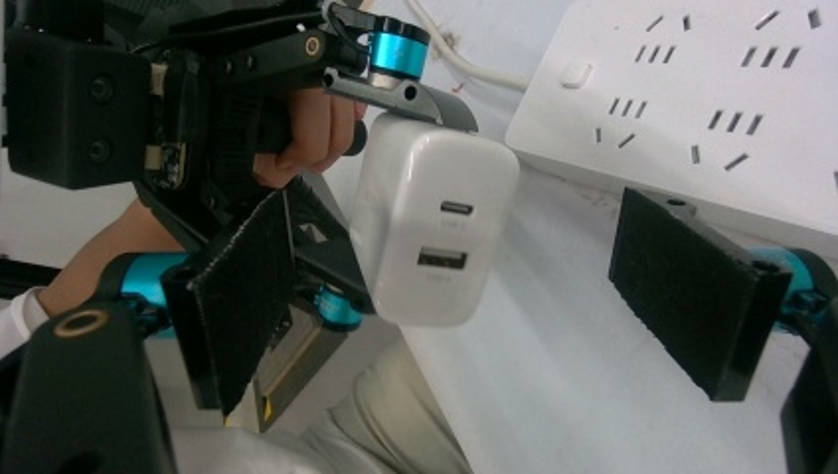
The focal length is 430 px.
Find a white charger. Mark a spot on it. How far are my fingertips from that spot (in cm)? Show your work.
Where the fingertips would meet: pixel (452, 269), depth ≈ 11.2 cm
White charger: pixel (437, 184), depth ≈ 9.4 cm
Forward = object depth − fingertip depth = 9.4 − 11.2 = -1.8 cm
Right of the fingertips ≈ -0.5 cm
Down from the fingertips ≈ -2.0 cm
Total distance = √(forward² + right² + down²) = √((-1.8)² + (-0.5)² + (-2.0)²) = 2.7 cm
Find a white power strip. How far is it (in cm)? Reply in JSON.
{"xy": [678, 103], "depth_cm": 17.1}
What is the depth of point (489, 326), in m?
0.241
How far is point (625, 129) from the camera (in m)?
0.185
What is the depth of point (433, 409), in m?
0.412
